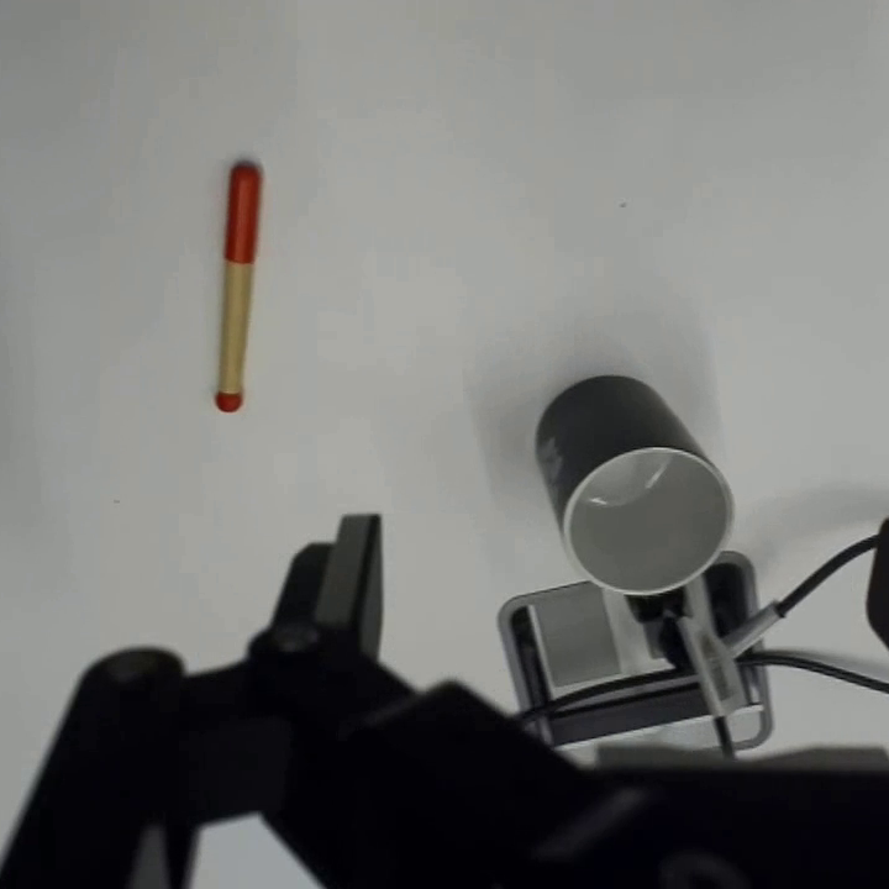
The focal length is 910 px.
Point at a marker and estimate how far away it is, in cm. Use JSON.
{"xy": [243, 174], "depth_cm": 44.0}
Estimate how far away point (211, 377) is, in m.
0.504
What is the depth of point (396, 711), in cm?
9.4
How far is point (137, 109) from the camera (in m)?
0.443
